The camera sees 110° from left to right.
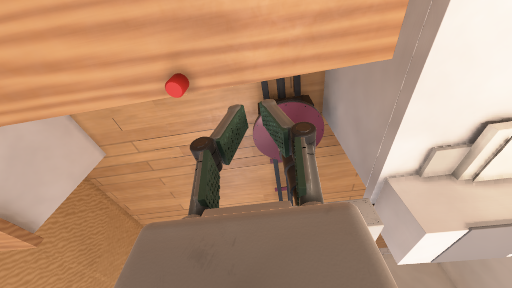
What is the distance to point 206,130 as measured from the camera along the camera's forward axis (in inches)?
58.54

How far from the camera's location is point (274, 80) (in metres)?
1.236

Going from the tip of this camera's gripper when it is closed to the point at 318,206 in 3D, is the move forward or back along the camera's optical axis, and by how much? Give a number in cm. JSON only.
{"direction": "back", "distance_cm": 9.7}

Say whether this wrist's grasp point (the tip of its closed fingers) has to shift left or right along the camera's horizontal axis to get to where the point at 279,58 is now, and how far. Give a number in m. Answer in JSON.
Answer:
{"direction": "right", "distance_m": 0.057}

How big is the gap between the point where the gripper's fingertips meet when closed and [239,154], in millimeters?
1518

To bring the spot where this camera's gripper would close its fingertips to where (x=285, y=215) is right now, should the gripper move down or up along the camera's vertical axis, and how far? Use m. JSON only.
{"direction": "down", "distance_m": 0.044}

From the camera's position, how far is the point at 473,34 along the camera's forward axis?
0.421 meters

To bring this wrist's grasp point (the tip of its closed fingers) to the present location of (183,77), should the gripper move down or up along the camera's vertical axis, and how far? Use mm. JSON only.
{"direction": "up", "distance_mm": 140}

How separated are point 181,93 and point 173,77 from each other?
0.131 feet

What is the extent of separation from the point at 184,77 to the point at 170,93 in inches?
2.12

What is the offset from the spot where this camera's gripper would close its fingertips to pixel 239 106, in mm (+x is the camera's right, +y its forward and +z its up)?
(-12, -4, 10)

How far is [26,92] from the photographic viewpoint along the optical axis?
0.469 m

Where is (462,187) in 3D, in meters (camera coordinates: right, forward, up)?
(0.742, 0.652, -0.156)

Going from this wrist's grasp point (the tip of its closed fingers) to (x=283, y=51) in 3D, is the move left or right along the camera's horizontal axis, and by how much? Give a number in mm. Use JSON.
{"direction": "right", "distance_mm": 66}

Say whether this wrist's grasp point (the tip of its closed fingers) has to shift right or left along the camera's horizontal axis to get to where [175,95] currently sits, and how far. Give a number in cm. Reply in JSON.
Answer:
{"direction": "left", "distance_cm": 18.8}

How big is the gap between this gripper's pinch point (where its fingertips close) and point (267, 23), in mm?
327

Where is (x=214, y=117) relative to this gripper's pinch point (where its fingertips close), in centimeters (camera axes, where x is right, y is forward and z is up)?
(-32.1, 125.4, 18.5)

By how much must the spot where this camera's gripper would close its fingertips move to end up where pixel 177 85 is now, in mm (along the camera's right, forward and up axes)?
(-177, 257, 112)

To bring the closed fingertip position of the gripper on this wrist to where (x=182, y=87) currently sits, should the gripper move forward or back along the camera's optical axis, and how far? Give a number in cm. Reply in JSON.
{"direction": "forward", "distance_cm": 26.3}

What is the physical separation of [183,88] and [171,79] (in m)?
0.031
